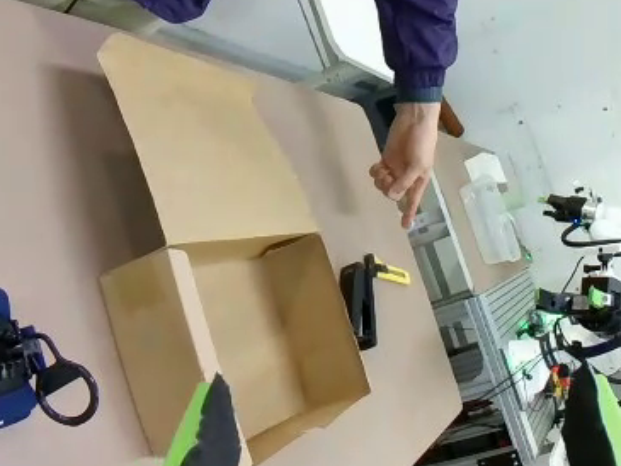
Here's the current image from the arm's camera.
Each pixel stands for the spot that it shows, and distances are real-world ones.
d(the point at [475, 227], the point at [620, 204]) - 144 cm
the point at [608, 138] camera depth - 303 cm
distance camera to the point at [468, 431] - 219 cm
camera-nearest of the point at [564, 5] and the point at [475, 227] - The point at [475, 227]
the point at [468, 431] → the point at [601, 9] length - 235 cm
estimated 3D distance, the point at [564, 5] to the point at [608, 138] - 79 cm
